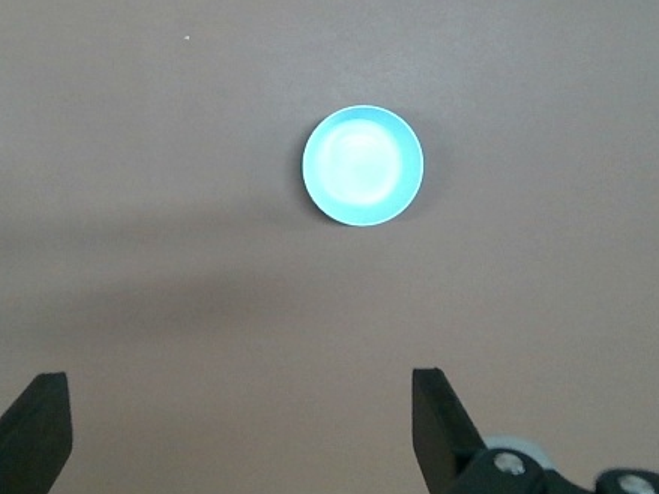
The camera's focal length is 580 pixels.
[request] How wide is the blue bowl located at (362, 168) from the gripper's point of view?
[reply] 127 mm.
